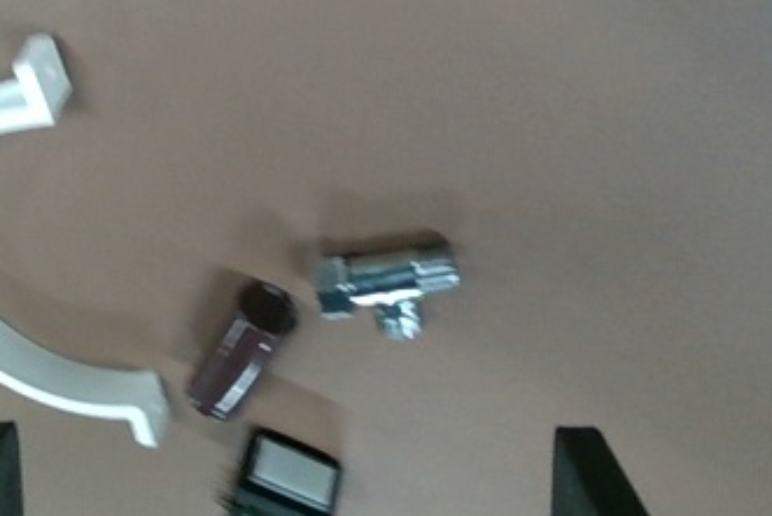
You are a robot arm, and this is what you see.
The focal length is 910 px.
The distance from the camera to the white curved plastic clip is 340 millimeters.
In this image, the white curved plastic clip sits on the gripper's left.
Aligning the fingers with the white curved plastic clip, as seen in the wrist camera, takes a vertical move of 59 millimeters up.
